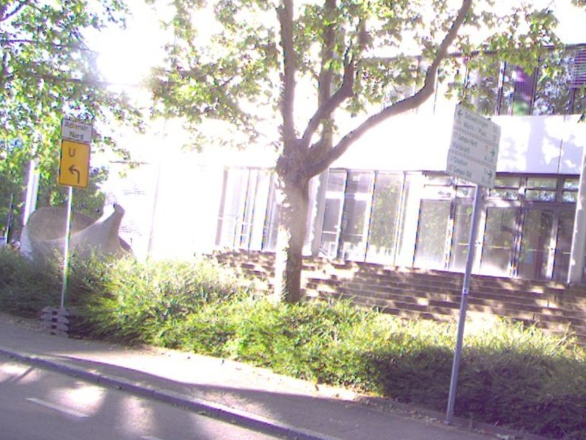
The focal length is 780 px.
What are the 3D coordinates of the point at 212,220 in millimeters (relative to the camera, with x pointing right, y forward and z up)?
(-3037, 32364, -85)

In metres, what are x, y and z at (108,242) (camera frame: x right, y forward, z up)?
(-3.69, 17.27, -0.50)

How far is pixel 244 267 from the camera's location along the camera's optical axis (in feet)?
76.3

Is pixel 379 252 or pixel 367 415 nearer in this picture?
pixel 367 415

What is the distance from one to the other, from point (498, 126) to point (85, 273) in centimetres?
854

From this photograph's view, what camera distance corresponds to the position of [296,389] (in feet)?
34.5

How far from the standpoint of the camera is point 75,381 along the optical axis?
10399mm

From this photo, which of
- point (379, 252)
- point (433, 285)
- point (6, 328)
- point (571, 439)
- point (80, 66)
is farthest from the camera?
point (379, 252)

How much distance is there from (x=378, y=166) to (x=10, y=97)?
1095 centimetres

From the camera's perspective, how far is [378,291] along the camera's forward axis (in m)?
19.4

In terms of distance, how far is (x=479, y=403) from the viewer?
29.5 feet

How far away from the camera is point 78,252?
1700 cm

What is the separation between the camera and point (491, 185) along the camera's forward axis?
9115mm

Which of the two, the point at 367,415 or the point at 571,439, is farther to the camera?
the point at 367,415

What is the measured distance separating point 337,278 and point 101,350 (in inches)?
356

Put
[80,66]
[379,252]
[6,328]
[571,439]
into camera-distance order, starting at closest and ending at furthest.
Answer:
[571,439] → [6,328] → [80,66] → [379,252]

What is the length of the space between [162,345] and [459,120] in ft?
21.1

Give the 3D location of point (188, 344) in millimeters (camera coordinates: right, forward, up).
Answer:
(-1554, 12441, -1866)

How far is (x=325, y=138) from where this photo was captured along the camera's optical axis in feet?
39.6

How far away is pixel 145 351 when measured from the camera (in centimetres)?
1297

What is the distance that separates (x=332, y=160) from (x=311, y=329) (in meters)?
2.57

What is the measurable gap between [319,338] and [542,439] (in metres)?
3.92

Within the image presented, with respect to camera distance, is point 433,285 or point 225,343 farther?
point 433,285
